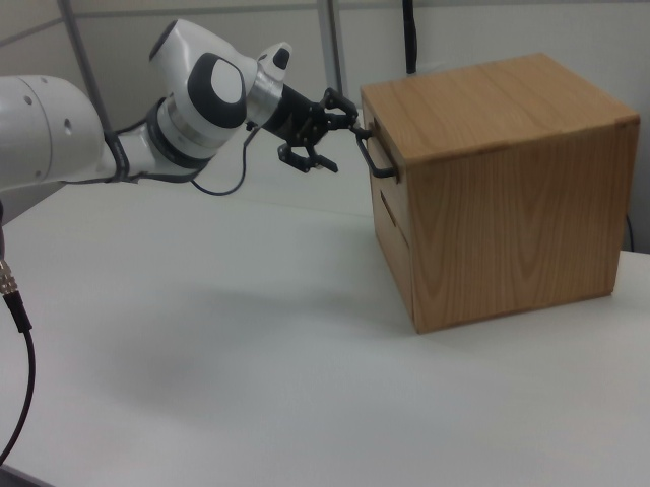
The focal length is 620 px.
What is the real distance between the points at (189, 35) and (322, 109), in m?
0.23
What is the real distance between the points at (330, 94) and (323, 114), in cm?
3.2
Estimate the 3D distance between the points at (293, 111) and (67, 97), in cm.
37.1
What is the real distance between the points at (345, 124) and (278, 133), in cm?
11.1
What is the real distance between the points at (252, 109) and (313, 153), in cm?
14.6
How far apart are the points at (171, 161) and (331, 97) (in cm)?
26.5
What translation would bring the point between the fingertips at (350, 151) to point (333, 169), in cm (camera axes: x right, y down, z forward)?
-2.9, 3.0, 0.6
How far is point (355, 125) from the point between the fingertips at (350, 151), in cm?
5.7
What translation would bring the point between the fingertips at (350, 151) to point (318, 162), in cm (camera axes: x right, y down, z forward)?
-5.4, 2.0, -1.1
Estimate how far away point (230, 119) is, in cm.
79.9
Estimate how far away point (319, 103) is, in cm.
95.8
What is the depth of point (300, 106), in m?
0.93
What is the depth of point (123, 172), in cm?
79.2
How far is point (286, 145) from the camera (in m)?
0.99
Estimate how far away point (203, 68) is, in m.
0.80
